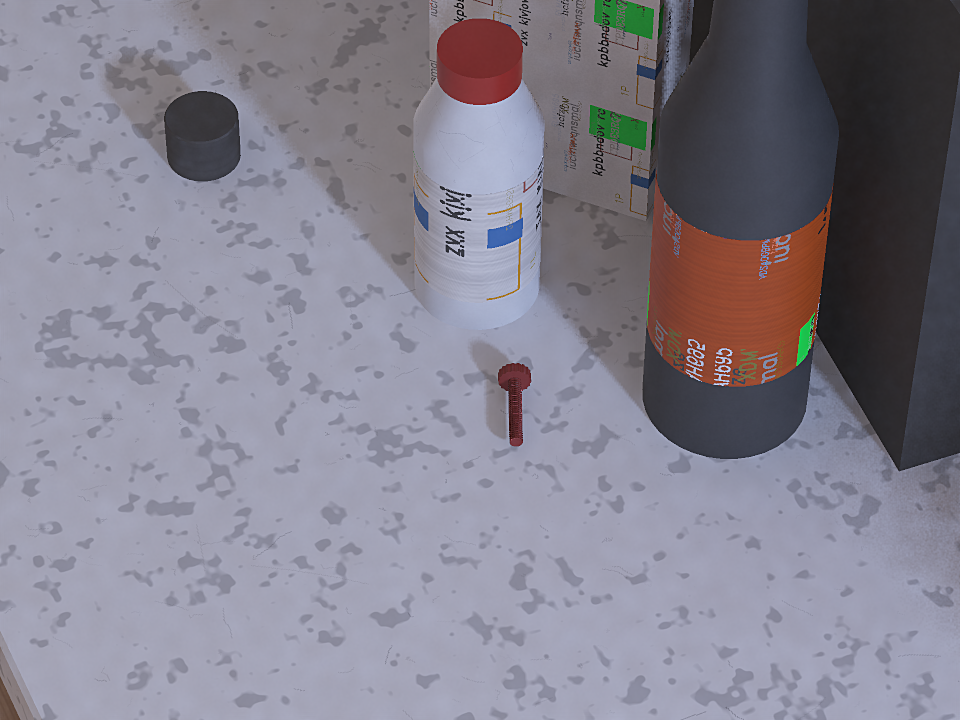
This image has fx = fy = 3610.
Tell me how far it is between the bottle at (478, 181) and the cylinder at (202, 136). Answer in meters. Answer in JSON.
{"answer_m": 0.14}
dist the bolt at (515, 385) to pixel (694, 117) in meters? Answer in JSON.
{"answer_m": 0.16}
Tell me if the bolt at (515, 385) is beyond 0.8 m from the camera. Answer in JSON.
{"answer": true}
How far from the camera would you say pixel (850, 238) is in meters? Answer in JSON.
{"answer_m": 1.27}
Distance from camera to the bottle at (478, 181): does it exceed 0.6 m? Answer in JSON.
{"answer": true}
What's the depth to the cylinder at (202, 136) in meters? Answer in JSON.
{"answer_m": 1.36}
